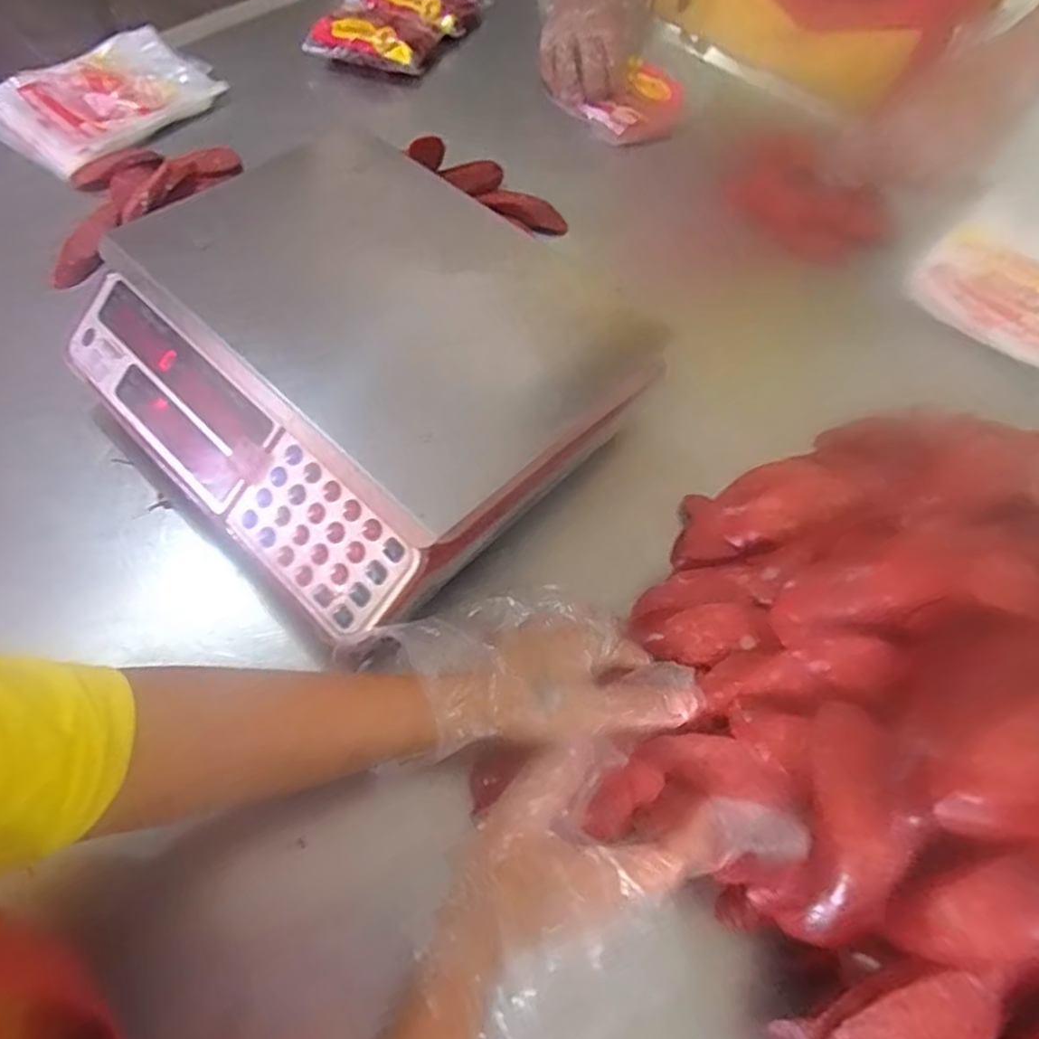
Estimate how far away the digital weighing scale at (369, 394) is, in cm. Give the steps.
Edge pixels: (119, 228), (454, 579)
True size: about 35.9 cm
Apparent size = sqrt((454 - 119)^2 + (579 - 228)^2) = 485 px
Focal length: about 690 px
Distance from the camera = focal length * true size / apparent size = 690 * 35.9 / 485 = 51.1 cm
